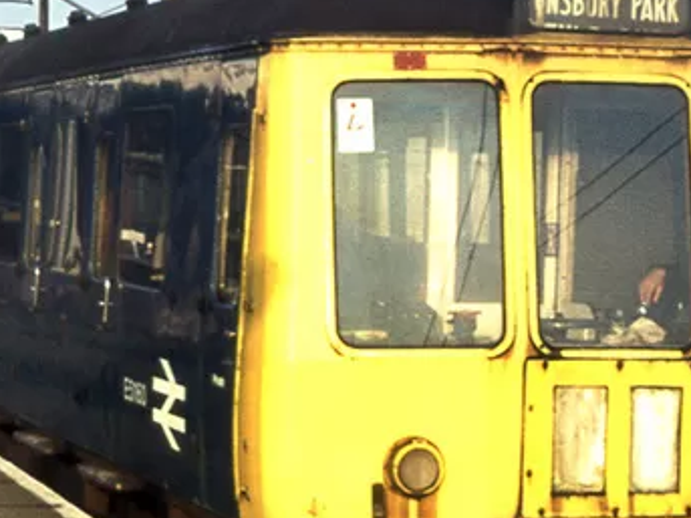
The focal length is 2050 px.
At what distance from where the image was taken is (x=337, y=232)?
779 cm

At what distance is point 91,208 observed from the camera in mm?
10551

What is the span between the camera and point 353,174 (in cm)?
783

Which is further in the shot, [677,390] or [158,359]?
[158,359]

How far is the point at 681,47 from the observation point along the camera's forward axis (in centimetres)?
797

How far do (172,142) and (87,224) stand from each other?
1552 mm

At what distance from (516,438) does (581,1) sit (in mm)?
1695

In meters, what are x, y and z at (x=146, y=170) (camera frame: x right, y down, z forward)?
(-0.94, -0.42, 9.60)

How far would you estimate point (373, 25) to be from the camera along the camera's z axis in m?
7.87

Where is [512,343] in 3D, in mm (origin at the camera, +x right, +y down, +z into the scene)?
(625, 317, 7750)

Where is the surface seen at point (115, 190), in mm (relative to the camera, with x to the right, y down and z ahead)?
(-1138, -340, 10124)

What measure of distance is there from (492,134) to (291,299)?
0.99 m

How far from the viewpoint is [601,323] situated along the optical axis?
25.7 feet

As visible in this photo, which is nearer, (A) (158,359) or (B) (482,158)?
(B) (482,158)

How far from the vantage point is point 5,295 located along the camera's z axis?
40.8ft

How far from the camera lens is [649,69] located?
794 cm

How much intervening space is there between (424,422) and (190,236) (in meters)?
1.64

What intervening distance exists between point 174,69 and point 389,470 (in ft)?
8.02

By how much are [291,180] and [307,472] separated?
1107 millimetres

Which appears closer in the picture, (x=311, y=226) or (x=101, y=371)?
(x=311, y=226)

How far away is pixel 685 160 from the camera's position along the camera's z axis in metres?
7.94
